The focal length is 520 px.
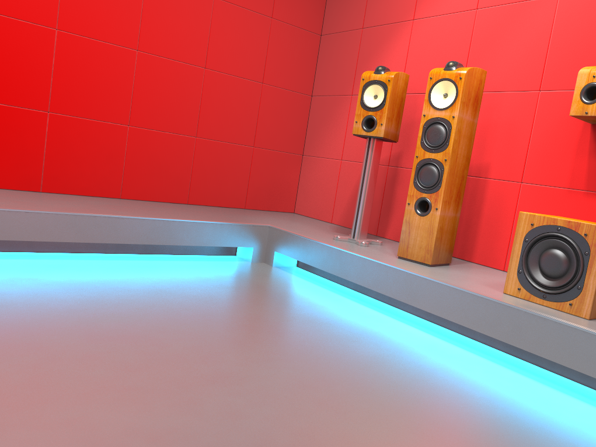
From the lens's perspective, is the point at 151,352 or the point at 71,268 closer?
the point at 151,352

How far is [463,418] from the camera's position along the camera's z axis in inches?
60.0

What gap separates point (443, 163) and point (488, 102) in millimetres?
694

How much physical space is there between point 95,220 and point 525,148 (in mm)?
2340

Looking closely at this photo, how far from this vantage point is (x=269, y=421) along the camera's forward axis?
1336 mm

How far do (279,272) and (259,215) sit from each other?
0.84 metres

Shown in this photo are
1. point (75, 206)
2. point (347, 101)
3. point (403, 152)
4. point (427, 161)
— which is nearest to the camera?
point (427, 161)

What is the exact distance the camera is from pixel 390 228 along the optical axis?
11.8ft

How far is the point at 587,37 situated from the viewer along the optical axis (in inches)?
103

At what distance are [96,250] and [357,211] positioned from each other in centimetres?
153

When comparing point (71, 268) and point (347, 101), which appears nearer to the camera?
point (71, 268)

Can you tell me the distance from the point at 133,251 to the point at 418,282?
1668 mm

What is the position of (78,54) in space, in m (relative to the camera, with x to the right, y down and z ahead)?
(-1.37, -1.06, 3.24)

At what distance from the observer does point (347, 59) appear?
13.2 ft

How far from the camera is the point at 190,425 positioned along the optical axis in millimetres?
1258

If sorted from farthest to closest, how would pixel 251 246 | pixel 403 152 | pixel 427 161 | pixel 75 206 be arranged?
1. pixel 403 152
2. pixel 251 246
3. pixel 75 206
4. pixel 427 161

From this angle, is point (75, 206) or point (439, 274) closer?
point (439, 274)

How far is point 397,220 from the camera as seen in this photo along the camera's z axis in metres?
3.54

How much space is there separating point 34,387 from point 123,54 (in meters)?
2.62

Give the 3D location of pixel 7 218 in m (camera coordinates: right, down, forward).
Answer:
(-1.38, -0.02, 2.45)

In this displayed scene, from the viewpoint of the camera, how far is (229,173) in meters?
4.02

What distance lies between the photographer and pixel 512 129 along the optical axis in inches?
114

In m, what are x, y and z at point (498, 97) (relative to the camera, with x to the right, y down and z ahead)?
(1.16, -0.73, 2.98)
